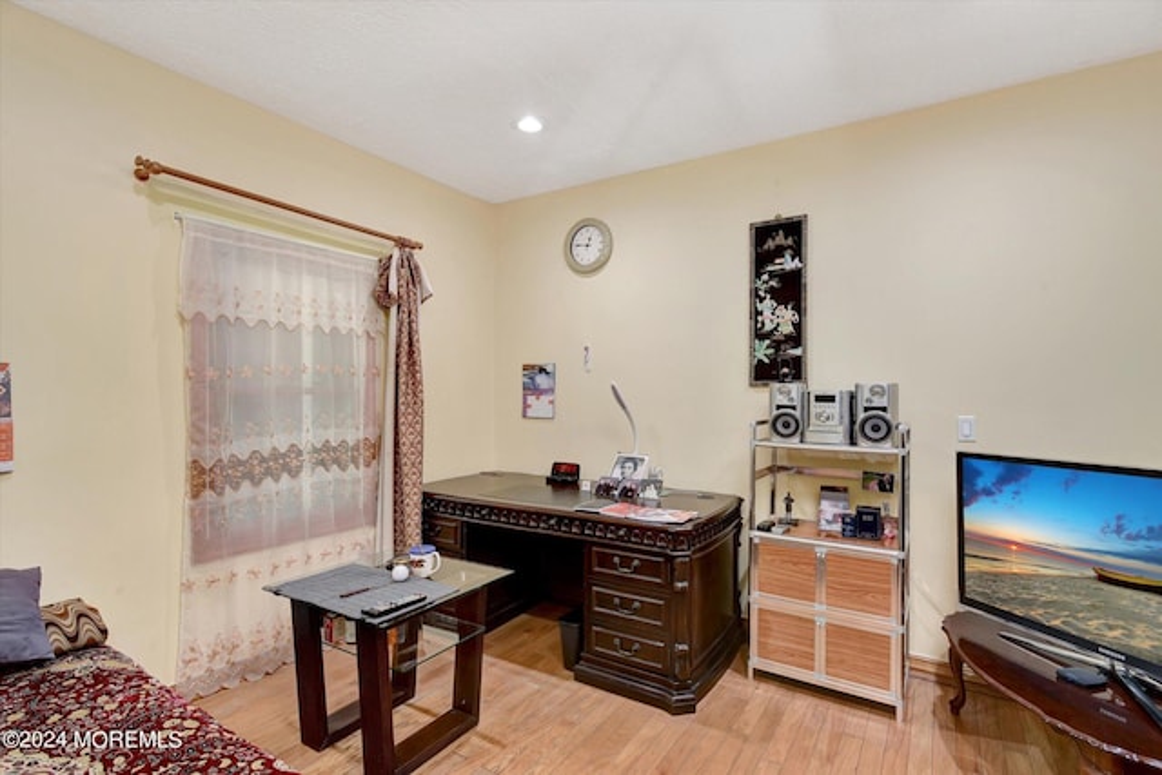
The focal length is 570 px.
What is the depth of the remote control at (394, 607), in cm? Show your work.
Edges: (363, 613), (427, 597)
Actual span across the line of sight ≈ 22.5 cm
Apparent span = √((427 - 363)² + (613 - 597)²) = 66 px
Distance = focal length × actual span / apparent span = 570 × 22.5 / 66 = 194.3 cm
